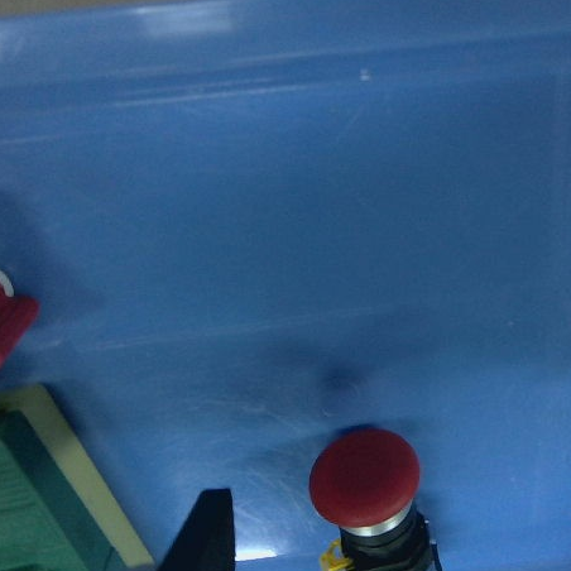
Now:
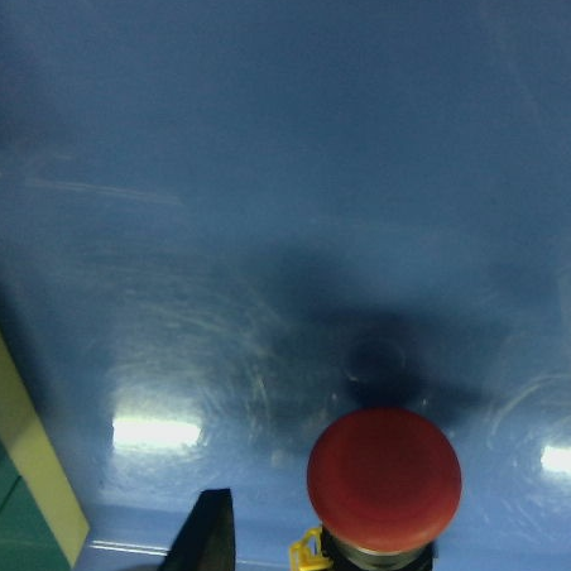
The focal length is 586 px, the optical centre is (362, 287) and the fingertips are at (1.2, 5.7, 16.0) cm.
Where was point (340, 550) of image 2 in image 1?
[352, 544]
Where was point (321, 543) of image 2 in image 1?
[342, 548]
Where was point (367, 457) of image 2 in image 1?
[347, 466]
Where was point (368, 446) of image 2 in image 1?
[347, 459]
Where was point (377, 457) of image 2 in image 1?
[354, 465]
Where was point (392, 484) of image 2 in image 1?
[366, 479]
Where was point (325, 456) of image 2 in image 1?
[320, 475]
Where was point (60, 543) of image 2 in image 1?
out of view
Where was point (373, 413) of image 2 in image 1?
[349, 438]
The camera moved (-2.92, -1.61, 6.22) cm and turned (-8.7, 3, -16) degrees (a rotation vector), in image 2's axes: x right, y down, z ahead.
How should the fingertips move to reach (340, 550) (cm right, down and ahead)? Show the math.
Same point in image 1: (352, 544)
Lens distortion: small
With the camera's turn undone = (352, 544) rotated by (8.7, -3, 16) degrees = (268, 430)
Disparity in y = 430 − 550 = -120 px
Pixels from centre = 430 − 287 = 143 px
Depth = (focal length × move down − pixels from centre × move ahead) / disparity = (586 × (-1.61) − 143 × 6.22) / (-120) = (-943.46 − 889.46) / (-120) = -1832.92 / (-120) = 15.3 cm
Right of the camera = (x − centre x) × depth / focal length = (340 − 362) × 15.3 / 586 = -0.6 cm
Down from the camera = (y − centre y) × depth / focal length = (550 − 287) × 15.3 / 586 = 6.9 cm
From the fingertips = (right, down, depth) − fingertips = (-0.6, 6.9, 15.3) − (1.2, 5.7, 16.0) = (-1.8, 1.2, -0.7) cm
Between the fingers? yes
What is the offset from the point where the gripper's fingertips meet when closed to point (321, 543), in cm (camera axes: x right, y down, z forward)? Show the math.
Same point in image 1: (342, 548)
Lens distortion: small
With the camera's turn undone = (342, 548) rotated by (8.7, -3, 16) degrees = (257, 431)
Disparity in y = 431 − 543 = -112 px
Pixels from centre = 431 − 287 = 144 px
Depth = (focal length × move down − pixels from centre × move ahead) / disparity = (586 × (-1.61) − 144 × 6.22) / (-112) = (-943.46 − 895.68) / (-112) = -1839.14 / (-112) = 16.4 cm
Right of the camera = (x − centre x) × depth / focal length = (321 − 362) × 16.4 / 586 = -1.1 cm
Down from the camera = (y − centre y) × depth / focal length = (543 − 287) × 16.4 / 586 = 7.2 cm
From the fingertips = (right, down, depth) − fingertips = (-1.1, 7.2, 16.4) − (1.2, 5.7, 16.0) = (-2.3, 1.5, 0.4) cm
Between the fingers? maybe
